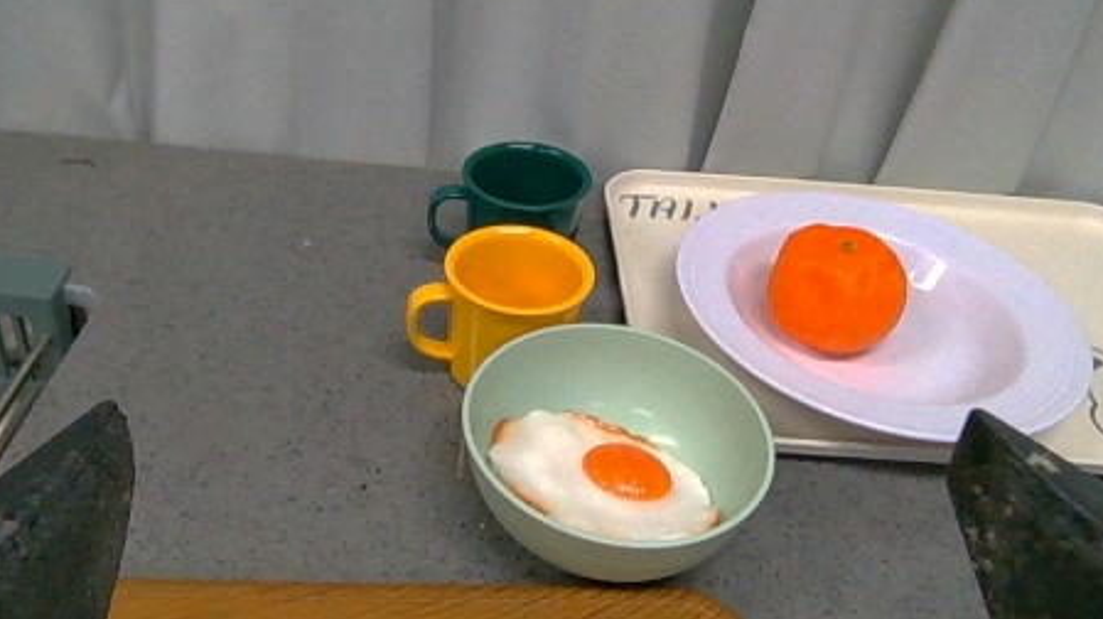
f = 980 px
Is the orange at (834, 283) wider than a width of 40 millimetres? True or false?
true
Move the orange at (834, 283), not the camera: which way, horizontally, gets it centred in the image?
left
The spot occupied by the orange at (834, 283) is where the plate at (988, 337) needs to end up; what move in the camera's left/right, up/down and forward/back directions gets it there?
left by 112 millimetres, up by 33 millimetres and back by 49 millimetres
